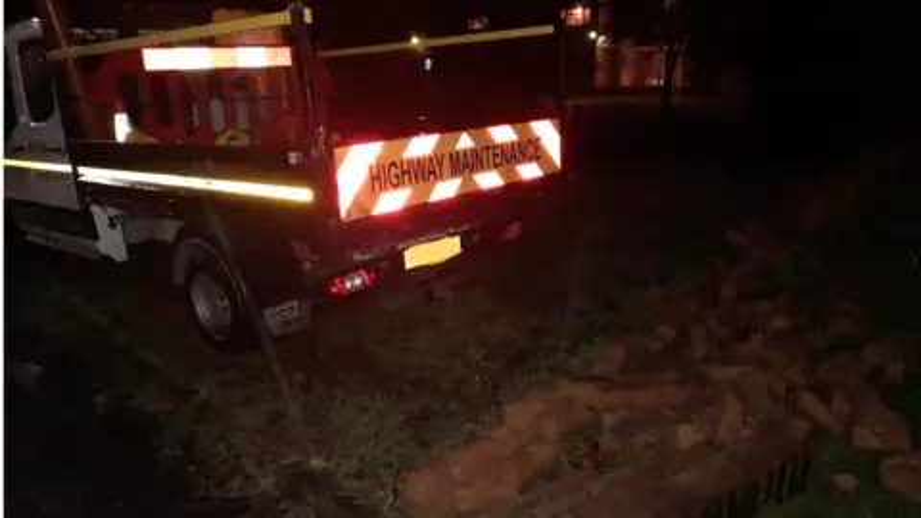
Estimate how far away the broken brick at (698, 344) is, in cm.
427.3
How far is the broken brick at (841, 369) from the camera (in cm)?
376.4
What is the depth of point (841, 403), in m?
3.48
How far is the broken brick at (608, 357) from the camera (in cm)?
420.3
